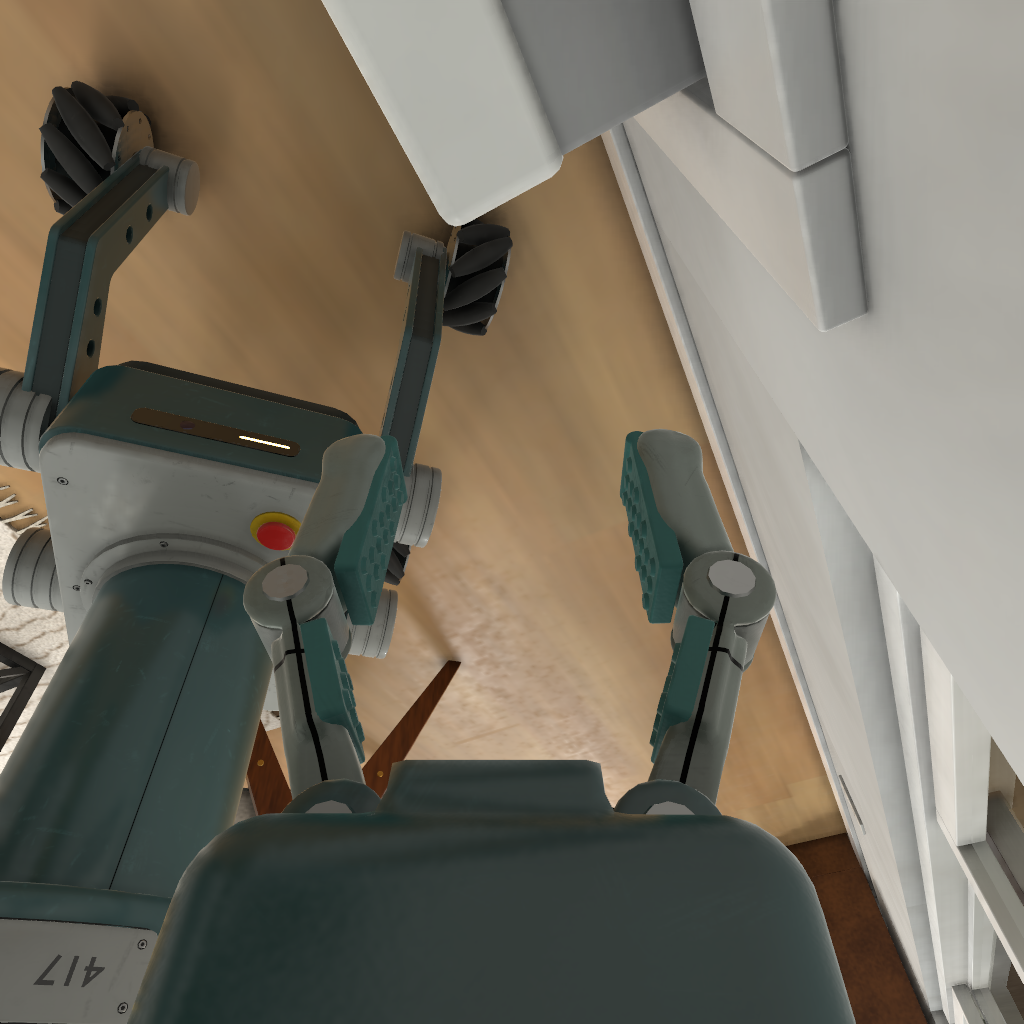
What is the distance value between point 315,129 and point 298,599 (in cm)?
85.3

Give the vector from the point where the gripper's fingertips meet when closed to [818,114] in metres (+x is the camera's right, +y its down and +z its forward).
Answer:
(0.081, -0.102, 0.051)

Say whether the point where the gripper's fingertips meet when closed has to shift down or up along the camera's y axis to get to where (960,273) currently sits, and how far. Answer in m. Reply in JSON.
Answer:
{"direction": "up", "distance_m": 0.051}

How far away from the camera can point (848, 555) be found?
496 millimetres

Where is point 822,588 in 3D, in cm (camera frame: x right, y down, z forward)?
(27.9, 6.9, 58.0)

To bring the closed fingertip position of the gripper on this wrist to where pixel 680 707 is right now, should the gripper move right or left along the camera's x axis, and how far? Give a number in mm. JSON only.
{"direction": "right", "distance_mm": 21}

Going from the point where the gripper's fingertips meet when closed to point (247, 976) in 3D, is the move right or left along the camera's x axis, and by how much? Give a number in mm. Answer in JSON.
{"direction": "left", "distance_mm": 20}

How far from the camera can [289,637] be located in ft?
0.290

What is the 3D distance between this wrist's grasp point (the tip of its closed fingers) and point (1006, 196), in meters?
0.109

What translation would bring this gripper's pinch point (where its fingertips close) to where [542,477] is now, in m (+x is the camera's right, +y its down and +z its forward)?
(0.055, -0.058, 1.041)

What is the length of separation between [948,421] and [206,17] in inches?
33.53

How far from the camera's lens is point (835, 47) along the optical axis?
0.528 ft

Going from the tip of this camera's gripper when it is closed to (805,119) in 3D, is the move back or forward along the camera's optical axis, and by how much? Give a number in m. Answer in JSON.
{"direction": "forward", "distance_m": 0.051}

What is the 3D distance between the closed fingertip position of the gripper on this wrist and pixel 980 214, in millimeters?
112

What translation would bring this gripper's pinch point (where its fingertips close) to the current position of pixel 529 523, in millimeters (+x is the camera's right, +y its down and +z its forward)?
(34, 26, 1116)

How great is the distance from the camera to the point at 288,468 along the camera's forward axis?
1.850 feet

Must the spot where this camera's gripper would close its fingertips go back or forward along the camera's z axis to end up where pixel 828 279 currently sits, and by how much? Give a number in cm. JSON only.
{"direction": "forward", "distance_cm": 8.2}

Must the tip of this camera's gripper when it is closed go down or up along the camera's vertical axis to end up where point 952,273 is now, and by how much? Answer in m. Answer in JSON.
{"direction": "up", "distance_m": 0.052}

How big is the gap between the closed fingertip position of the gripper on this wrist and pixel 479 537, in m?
1.137

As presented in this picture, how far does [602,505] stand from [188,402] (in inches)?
31.07
